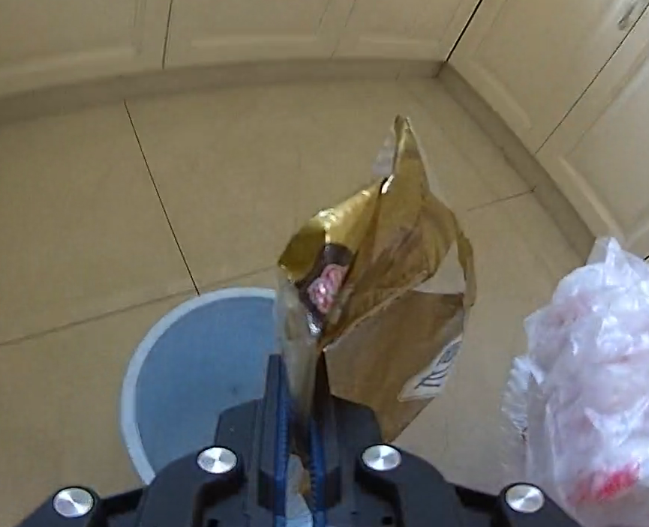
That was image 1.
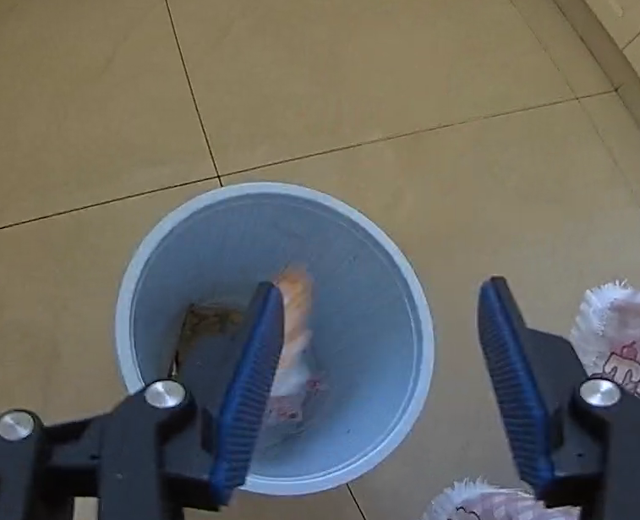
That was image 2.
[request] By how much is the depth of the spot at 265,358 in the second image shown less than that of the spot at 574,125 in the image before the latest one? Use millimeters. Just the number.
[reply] 916
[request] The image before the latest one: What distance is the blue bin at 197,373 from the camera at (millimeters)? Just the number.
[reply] 506
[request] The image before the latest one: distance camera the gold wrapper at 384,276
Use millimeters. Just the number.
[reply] 121
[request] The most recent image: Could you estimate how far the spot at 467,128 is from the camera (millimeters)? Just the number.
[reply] 869
